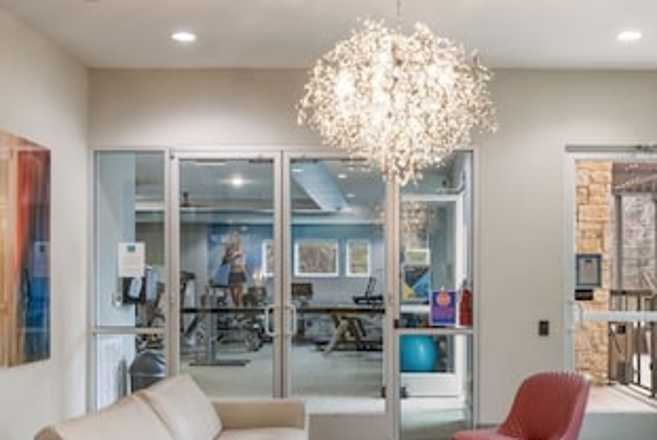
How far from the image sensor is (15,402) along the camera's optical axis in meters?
5.64

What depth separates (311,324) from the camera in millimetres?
6954

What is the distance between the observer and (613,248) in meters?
6.90

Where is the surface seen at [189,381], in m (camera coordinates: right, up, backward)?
(-0.89, -1.04, -5.15)

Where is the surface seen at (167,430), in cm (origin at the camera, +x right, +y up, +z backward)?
(-87, -114, -432)

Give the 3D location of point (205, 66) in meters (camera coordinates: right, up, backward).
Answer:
(-1.04, 1.29, -7.10)

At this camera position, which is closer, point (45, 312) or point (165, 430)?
point (165, 430)

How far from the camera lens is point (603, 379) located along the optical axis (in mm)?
6831

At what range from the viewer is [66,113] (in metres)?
6.76

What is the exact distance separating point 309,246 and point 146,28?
85.6 inches

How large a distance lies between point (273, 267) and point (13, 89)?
2.47 metres

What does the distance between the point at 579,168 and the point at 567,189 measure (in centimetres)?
27

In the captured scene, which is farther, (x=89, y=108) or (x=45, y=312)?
(x=89, y=108)

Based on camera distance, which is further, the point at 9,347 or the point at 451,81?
the point at 9,347

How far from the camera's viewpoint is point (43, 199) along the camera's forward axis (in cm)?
621

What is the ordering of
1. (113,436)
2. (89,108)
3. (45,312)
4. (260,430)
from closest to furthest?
1. (113,436)
2. (260,430)
3. (45,312)
4. (89,108)

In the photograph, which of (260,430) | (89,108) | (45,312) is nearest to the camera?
(260,430)

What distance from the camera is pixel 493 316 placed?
6768 millimetres

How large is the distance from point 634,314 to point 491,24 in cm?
283

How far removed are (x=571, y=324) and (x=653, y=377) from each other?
2.99 feet

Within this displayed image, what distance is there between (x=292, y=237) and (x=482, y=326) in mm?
1813

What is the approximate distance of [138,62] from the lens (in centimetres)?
701

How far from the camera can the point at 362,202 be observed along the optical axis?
7132 mm
